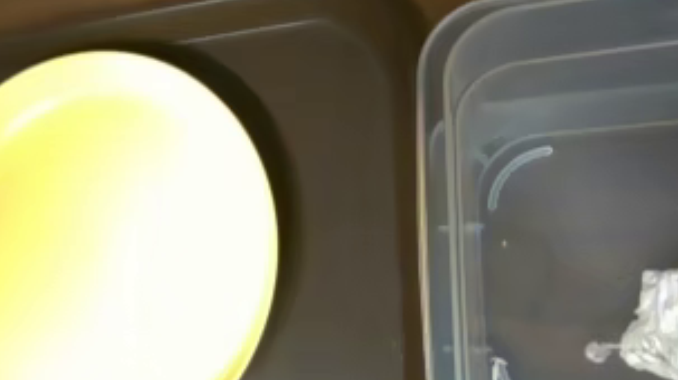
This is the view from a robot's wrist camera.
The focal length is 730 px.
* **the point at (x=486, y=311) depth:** 28.2 centimeters
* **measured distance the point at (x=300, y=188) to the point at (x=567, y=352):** 11.6 centimeters
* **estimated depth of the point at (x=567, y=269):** 28.1 centimeters
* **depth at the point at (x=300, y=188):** 30.7 centimeters
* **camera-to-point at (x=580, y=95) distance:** 27.8 centimeters
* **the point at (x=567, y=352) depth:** 27.5 centimeters
